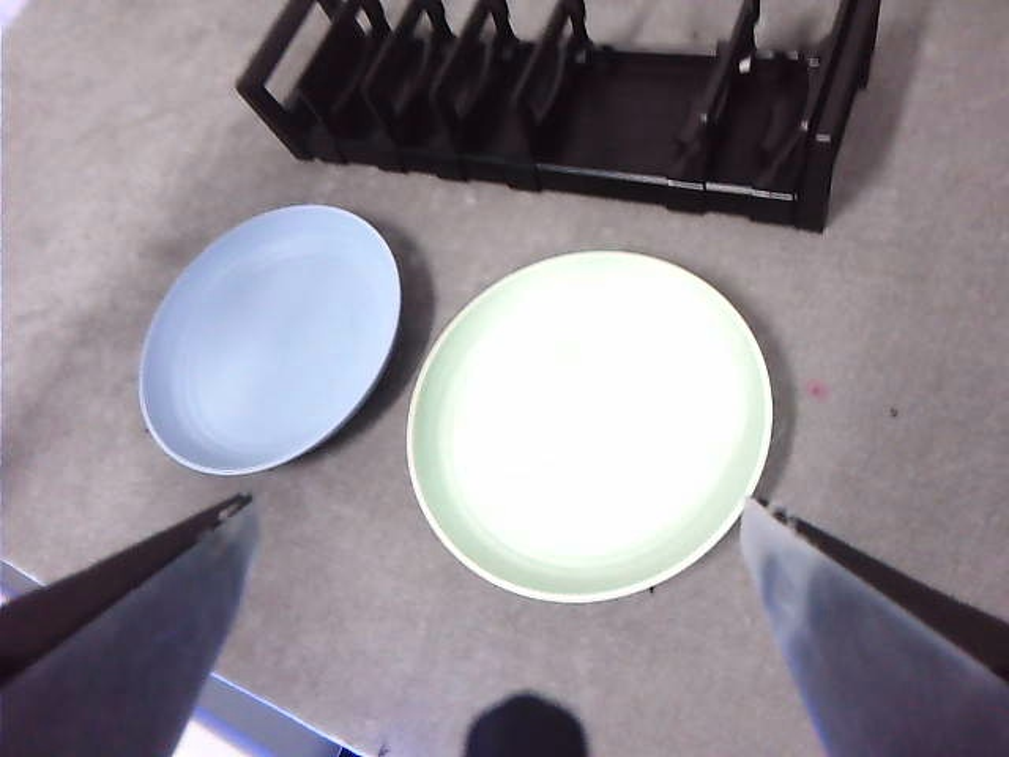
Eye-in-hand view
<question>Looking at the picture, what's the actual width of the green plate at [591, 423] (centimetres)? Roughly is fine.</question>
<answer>About 20 centimeters.</answer>
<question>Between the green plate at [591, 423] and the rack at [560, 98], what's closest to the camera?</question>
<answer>The green plate.</answer>
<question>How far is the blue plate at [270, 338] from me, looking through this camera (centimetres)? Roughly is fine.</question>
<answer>About 50 centimeters.</answer>
